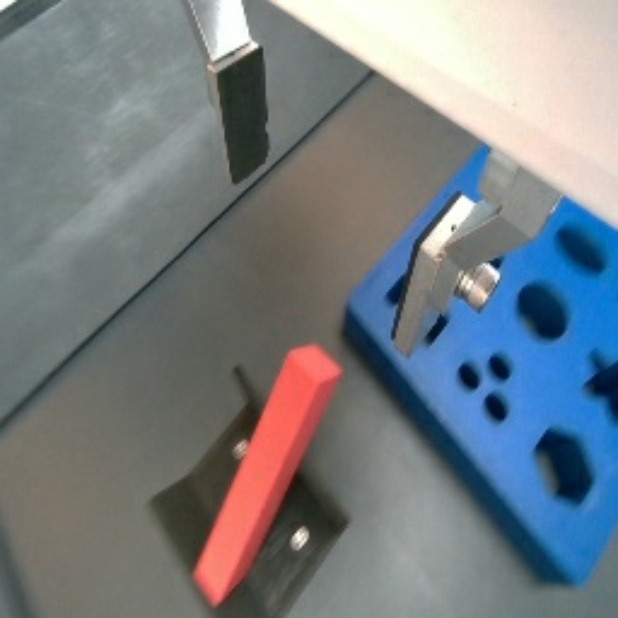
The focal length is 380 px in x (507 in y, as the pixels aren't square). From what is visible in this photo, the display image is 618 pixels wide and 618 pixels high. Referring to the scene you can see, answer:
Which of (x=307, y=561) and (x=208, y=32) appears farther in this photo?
(x=307, y=561)

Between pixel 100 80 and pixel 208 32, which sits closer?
pixel 208 32

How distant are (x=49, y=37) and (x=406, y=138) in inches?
14.93

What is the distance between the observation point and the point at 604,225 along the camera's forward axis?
1.137 ft

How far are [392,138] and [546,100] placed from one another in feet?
1.366

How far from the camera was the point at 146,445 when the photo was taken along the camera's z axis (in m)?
0.349

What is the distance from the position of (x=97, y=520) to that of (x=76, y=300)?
0.159 metres

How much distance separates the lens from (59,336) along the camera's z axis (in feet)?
1.215

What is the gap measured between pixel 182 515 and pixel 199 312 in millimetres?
152

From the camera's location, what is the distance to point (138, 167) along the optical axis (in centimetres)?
38.5

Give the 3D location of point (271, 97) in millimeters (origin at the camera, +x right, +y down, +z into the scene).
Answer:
(-36, -185, 438)

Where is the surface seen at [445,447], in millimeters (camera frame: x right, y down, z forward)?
(122, 89, 319)

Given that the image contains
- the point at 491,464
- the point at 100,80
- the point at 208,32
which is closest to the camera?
the point at 208,32

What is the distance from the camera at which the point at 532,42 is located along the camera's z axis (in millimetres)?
67

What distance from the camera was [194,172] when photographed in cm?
40.8

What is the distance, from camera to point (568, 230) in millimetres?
353

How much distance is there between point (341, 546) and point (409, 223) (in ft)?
0.849

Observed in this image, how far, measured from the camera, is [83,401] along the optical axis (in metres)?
0.366

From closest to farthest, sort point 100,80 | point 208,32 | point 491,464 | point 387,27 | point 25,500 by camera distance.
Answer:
point 387,27 < point 208,32 < point 491,464 < point 25,500 < point 100,80

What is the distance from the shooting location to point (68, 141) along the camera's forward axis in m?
0.357

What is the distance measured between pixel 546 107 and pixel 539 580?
0.329 m

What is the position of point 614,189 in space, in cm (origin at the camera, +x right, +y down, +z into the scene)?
(5.6, -1.6, 6.6)

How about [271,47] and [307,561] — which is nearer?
[307,561]
